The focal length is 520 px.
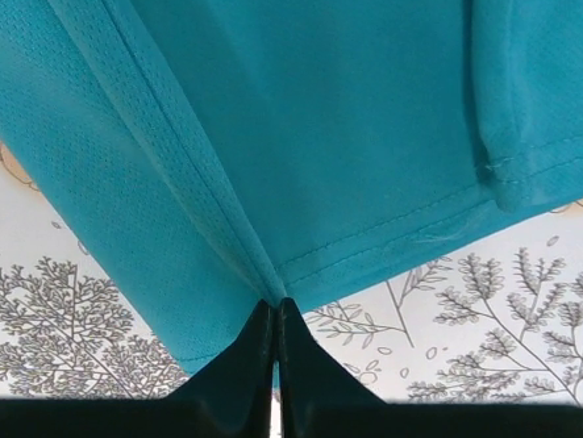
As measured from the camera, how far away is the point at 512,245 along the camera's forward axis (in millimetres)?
188

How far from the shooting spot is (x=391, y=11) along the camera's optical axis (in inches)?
5.44

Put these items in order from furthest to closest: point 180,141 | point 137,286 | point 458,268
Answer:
point 458,268 → point 137,286 → point 180,141

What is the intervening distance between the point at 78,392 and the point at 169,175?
0.134m

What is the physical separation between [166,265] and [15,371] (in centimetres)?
10.6

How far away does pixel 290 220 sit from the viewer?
0.165 metres

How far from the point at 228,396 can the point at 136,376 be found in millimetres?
150

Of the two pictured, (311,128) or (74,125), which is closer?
(74,125)

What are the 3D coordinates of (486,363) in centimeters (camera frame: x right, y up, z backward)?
(8.4, -6.3, -22.3)

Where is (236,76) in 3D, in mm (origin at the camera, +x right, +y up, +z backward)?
(-15, 39, -143)

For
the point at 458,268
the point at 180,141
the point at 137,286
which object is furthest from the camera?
the point at 458,268

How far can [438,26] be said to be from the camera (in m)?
0.141

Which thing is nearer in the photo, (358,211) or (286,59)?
(286,59)

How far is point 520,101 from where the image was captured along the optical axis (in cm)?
15.0

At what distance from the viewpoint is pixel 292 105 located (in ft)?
0.489

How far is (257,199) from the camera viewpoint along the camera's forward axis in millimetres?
160

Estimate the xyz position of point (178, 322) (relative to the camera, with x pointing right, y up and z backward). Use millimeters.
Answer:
(-35, -32, -158)

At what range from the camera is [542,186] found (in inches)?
6.36

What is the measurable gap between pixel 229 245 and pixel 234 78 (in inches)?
1.83

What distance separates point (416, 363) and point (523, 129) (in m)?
0.110

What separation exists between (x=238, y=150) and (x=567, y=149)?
0.101 m

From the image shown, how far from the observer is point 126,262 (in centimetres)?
14.8
